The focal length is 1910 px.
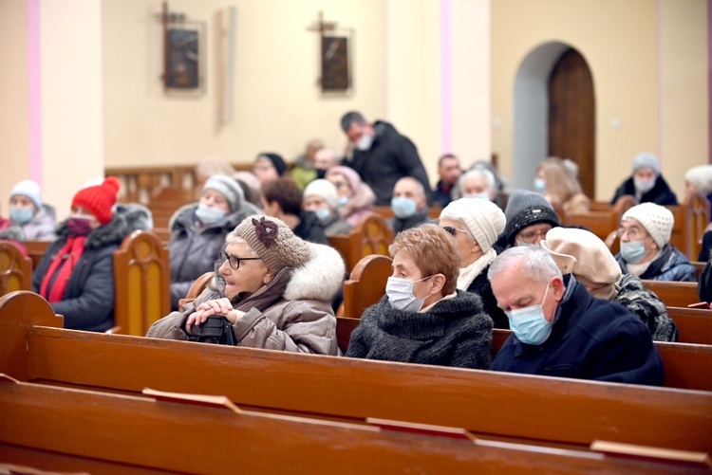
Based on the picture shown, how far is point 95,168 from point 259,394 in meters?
9.84

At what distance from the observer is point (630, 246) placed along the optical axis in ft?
30.5

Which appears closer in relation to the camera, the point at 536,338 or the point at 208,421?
the point at 208,421

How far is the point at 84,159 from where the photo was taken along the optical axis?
598 inches

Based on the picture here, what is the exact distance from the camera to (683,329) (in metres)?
7.18

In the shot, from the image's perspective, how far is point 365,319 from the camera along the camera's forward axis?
650cm

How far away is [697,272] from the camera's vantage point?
965cm

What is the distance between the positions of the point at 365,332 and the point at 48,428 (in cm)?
129

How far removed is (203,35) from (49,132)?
29.1 feet

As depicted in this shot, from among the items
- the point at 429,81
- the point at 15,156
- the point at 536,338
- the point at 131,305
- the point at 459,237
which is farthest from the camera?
the point at 429,81

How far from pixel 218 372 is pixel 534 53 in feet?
70.9

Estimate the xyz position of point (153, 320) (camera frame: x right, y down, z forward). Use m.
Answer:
(-1.15, 0.47, 10.78)

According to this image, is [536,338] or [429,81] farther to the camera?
[429,81]

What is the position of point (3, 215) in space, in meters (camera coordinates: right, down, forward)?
(-2.78, -0.17, 15.00)

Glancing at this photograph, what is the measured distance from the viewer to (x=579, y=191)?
53.5ft

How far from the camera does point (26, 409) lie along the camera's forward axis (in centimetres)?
559

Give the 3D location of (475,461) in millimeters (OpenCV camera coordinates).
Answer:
(269, 505, 4301)

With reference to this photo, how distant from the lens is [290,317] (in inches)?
268

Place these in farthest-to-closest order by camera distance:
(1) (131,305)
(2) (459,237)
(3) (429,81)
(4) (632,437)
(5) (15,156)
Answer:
(3) (429,81) → (5) (15,156) → (1) (131,305) → (2) (459,237) → (4) (632,437)

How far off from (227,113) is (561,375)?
60.3 ft

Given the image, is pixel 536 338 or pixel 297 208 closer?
pixel 536 338

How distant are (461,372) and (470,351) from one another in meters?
1.01

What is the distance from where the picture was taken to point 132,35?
22.3 meters
